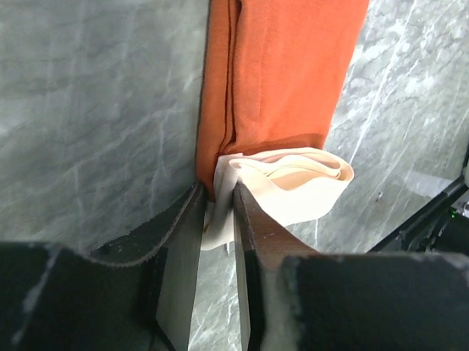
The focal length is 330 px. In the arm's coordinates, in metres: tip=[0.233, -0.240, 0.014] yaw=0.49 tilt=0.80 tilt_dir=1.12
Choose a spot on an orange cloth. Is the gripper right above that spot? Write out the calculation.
Orange cloth: pixel (290, 3)
Spot straight below the gripper: (216, 189)
Offset right in the picture: about 0.035 m
Offset up in the picture: about 0.076 m
Picture right, in the arm's axes = (cos(yaw), sin(yaw)) = (cos(0.49), sin(0.49)) = (0.882, 0.471)
Picture up, in the arm's axes = (-sin(yaw), cos(yaw)) = (-0.471, 0.882)
Move = offset right * picture right + offset up * picture up = 0.035 * (0.882, 0.471) + 0.076 * (-0.471, 0.882) = (-0.005, 0.084) m
New position = tip + move = (0.233, -0.240) + (-0.005, 0.084) = (0.228, -0.156) m
Length of the move = sqrt((-0.005)^2 + 0.084^2) = 0.084 m
Lined up (within 0.02 m)? 0.084 >= 0.02, so no
